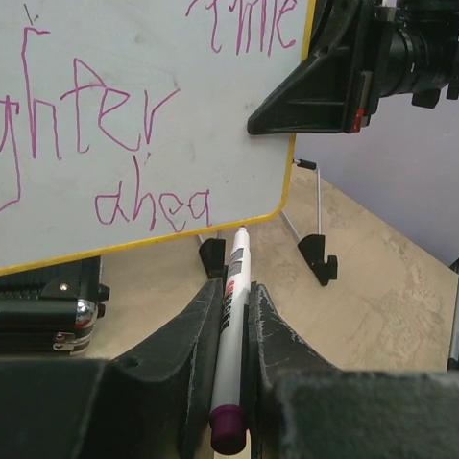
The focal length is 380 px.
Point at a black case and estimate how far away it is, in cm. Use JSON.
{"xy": [46, 309], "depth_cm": 25.8}
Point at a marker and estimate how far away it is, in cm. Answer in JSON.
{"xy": [228, 416], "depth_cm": 8.7}
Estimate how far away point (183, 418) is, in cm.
7.2
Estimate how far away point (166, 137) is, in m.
0.267
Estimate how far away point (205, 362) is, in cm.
9.4
